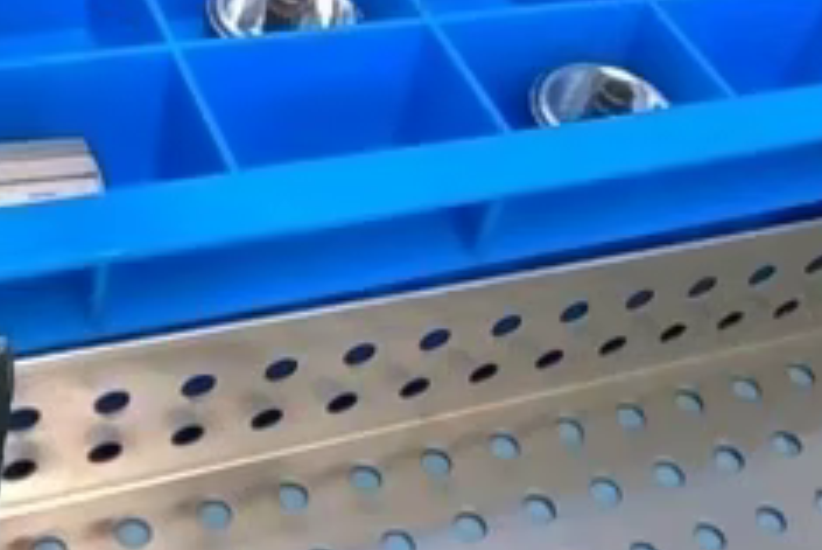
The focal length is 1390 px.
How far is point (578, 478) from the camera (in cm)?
26.1
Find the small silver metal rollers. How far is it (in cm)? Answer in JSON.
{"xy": [285, 1], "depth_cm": 29.6}
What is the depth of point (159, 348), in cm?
21.6
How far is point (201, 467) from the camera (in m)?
0.25
